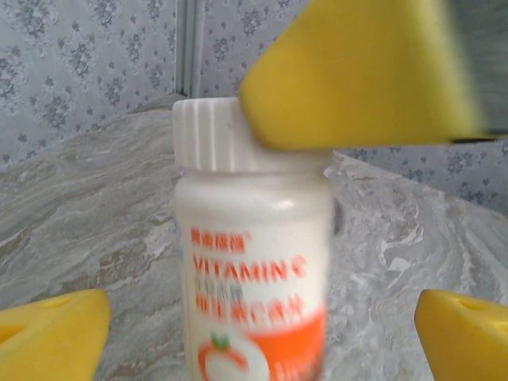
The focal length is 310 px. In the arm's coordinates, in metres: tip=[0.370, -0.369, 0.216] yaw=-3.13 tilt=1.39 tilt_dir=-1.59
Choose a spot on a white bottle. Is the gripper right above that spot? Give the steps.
White bottle: pixel (255, 205)
Spot straight below the gripper: (262, 308)
Offset right in the image ≈ -0.008 m
Offset up in the image ≈ -0.004 m
Image right, in the arm's axes = (cos(yaw), sin(yaw)) = (cos(-3.13), sin(-3.13)) = (-1.000, -0.012)
Image up, in the arm's axes = (-sin(yaw), cos(yaw)) = (0.012, -1.000)
Move = offset right × image right + offset up × image up = -0.008 × (-1.000, -0.012) + (-0.004) × (0.012, -1.000) = (0.008, 0.004) m
Target = tip + move = (0.370, -0.369) + (0.008, 0.004) = (0.378, -0.365) m
Length of the move = √(0.008² + 0.004²) = 0.009 m
Lined up (within 0.02 m)? 0.009 < 0.02, so yes
